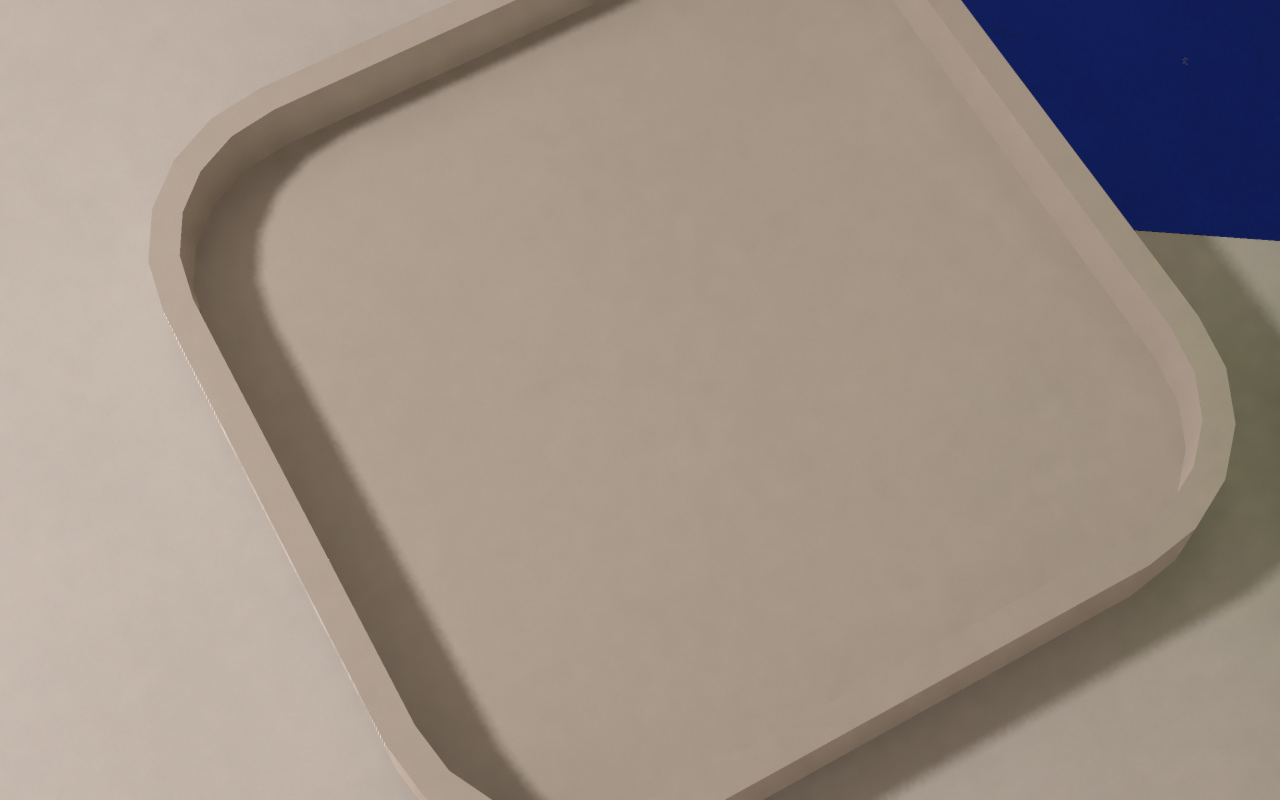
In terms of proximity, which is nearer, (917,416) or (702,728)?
(702,728)

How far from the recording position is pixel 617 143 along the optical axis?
1.397 ft

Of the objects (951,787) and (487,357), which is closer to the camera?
(951,787)

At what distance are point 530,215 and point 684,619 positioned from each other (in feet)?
0.298

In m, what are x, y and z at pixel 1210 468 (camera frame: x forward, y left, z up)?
(0.380, -0.104, -0.013)

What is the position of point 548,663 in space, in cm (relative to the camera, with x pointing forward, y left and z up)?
(37.9, 1.7, -4.8)

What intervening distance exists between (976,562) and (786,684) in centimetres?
4.3

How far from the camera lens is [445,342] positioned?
1.334 ft

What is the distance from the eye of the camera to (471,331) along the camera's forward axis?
0.408 metres

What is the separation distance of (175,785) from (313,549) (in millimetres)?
49

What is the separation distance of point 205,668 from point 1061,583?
6.16 inches

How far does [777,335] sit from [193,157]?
0.120m

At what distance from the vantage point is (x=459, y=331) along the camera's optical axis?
0.408 meters

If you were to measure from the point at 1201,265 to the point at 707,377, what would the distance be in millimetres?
103

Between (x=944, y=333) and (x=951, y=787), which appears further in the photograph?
(x=944, y=333)

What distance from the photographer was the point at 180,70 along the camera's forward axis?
43.8 cm

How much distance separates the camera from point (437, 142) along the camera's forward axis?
42.6 centimetres

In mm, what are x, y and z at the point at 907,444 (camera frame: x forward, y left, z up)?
(397, -51, -9)

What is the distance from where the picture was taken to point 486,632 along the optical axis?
0.381 meters

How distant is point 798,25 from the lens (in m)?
0.438

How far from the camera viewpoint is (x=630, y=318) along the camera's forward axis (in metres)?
0.409
